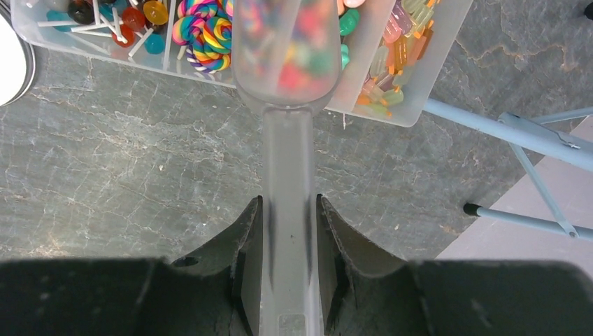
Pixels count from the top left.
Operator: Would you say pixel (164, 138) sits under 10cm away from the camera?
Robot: nope
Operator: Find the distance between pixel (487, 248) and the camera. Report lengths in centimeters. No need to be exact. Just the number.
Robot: 52
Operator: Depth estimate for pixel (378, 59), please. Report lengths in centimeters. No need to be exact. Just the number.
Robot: 27
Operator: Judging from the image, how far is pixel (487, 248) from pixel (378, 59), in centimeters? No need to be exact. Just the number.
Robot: 43
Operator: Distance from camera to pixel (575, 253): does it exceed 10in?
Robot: yep
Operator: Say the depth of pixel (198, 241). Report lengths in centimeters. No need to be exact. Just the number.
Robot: 33
